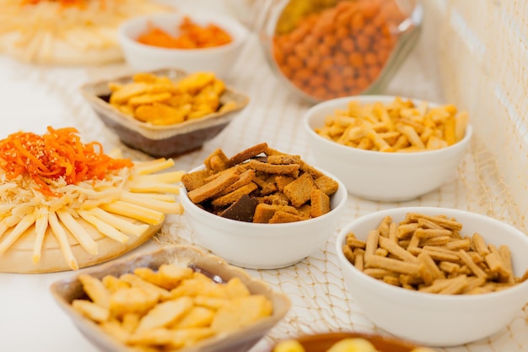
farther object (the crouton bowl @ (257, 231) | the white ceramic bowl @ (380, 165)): The white ceramic bowl.
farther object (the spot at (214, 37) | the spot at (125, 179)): The spot at (214, 37).
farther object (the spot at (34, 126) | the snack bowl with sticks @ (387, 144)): The spot at (34, 126).
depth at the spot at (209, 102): 981 mm.
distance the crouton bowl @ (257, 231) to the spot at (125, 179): 157 mm.
